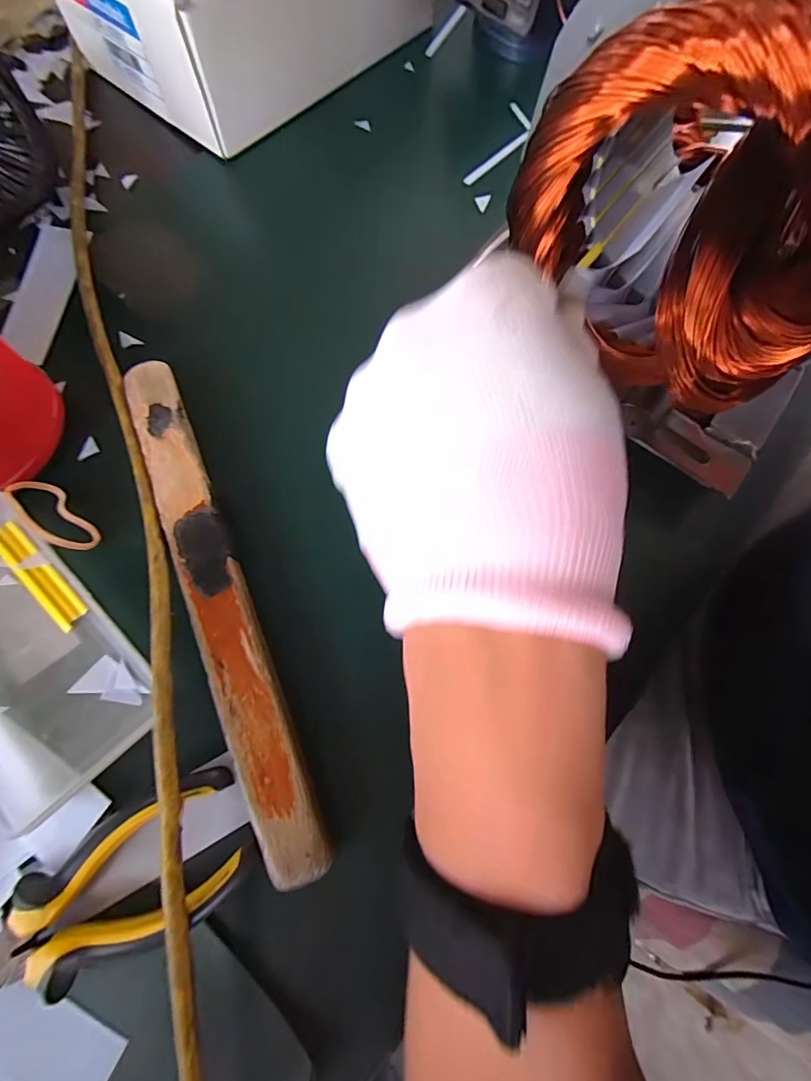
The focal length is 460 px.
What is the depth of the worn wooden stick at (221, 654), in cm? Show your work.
Opposite edges: (141, 364), (307, 885)
Physical span ≈ 27.8 cm
Span in the image = √((307 − 141)² + (885 − 364)²) = 547 px
Distance = focal length × physical span / span in the image = 460 × 27.8 / 547 = 23.4 cm
